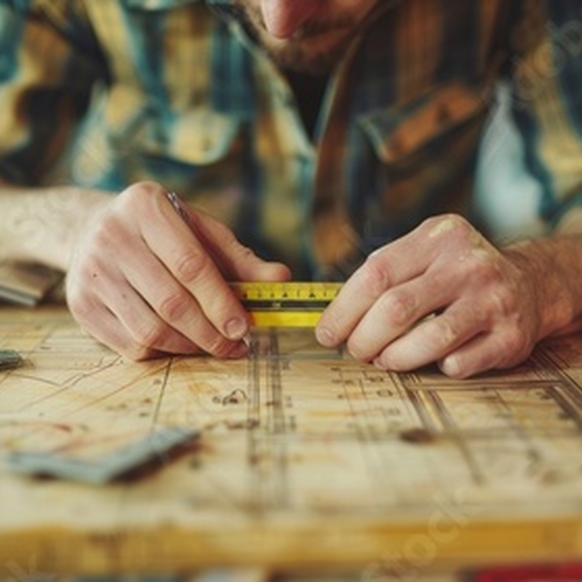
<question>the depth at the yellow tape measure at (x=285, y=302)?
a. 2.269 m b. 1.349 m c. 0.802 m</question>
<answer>c.</answer>
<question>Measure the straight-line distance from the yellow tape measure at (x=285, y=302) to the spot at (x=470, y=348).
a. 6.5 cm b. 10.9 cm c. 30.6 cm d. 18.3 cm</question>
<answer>b.</answer>
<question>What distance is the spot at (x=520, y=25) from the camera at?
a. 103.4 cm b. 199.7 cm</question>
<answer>a.</answer>
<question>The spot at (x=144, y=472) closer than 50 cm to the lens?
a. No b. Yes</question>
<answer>a.</answer>
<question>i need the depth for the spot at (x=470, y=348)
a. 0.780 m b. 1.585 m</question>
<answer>a.</answer>
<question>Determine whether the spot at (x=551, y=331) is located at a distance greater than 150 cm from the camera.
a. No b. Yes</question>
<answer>a.</answer>
